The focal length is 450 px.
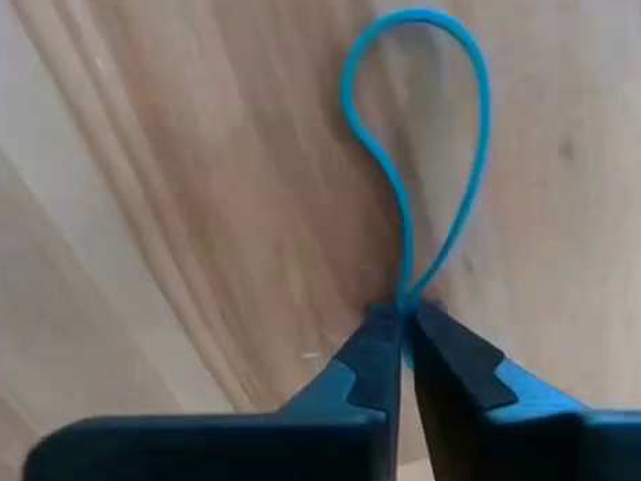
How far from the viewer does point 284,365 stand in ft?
0.368

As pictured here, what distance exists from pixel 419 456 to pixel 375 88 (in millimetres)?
102

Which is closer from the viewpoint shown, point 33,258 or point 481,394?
point 481,394

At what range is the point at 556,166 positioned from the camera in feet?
0.298

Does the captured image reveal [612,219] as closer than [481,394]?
No

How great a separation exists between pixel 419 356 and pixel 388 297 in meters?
0.020

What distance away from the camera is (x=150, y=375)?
4.46 inches

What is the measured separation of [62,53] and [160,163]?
24mm

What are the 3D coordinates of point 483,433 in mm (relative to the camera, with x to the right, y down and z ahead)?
(21, 25, 56)

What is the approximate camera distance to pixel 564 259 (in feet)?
0.328

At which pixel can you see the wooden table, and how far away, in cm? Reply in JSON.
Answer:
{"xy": [86, 201], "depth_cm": 9.5}

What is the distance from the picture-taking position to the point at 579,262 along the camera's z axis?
0.100m

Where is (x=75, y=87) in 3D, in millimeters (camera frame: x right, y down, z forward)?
(-44, -28, 87)

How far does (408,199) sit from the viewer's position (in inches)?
3.71

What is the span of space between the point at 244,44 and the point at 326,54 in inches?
0.58

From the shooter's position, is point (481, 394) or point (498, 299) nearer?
point (481, 394)

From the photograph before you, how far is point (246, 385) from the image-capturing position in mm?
115

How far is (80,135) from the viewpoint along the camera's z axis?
0.296 ft
